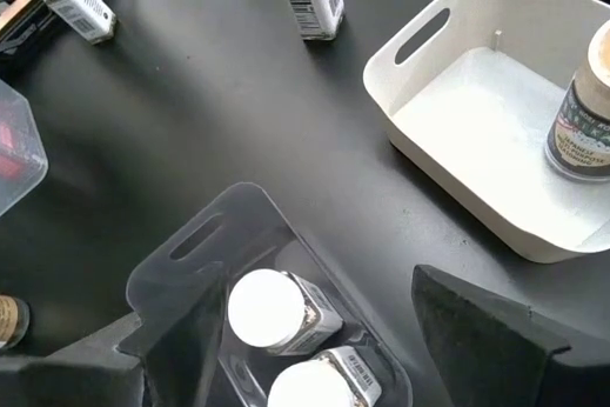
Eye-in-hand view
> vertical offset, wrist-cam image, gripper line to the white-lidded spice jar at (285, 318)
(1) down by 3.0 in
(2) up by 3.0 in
(1) down by 3.0 in
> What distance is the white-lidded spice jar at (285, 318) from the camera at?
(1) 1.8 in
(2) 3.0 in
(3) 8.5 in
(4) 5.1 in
(3) 8.5 in
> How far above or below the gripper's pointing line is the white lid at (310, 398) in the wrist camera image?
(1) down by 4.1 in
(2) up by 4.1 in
(1) down by 4.1 in
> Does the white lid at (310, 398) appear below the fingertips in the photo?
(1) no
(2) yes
(2) yes
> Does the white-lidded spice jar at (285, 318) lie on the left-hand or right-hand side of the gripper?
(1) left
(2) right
(1) left
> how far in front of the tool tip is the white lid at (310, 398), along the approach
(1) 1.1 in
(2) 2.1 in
(2) 2.1 in
